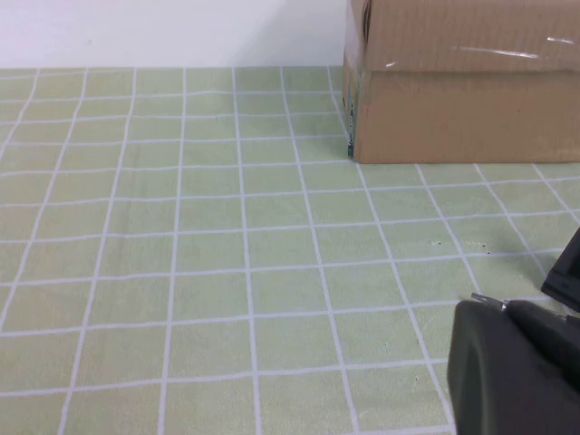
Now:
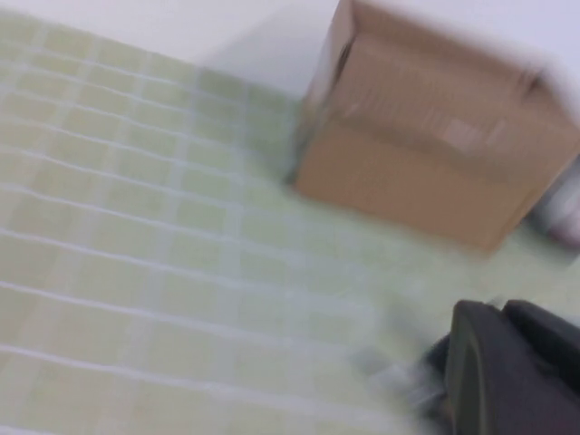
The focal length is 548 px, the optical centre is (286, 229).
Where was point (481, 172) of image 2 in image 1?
[542, 87]
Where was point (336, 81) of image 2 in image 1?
[368, 43]
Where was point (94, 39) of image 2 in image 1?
[133, 73]
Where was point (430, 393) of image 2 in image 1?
hidden
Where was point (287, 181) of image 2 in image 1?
[348, 154]
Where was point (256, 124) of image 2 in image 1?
[302, 107]
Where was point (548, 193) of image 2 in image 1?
out of view
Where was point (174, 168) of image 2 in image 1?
[238, 173]
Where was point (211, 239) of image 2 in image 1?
[291, 231]
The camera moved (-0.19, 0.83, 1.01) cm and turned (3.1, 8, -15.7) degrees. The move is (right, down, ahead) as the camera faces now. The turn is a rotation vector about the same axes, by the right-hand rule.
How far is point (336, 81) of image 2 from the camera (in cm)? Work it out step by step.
In image 1: (368, 43)
Lens distortion: small
With the camera's turn undone = (368, 43) rotated by (-3.1, -8, 15.7) degrees = (333, 96)
Parallax in y = 96 - 81 = 15 px
Pixels from centre = 96 - 229 = -133 px
Depth = (focal length * move down - pixels from centre * move ahead) / parallax = (548 * 0.83 - (-133) * 1.01) / 15 = (454.84 - (-134.33)) / 15 = 589.17 / 15 = 39.3 cm
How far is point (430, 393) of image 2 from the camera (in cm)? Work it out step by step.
In image 1: hidden, so can't triangulate
Depth by eye ~ 34.2 cm
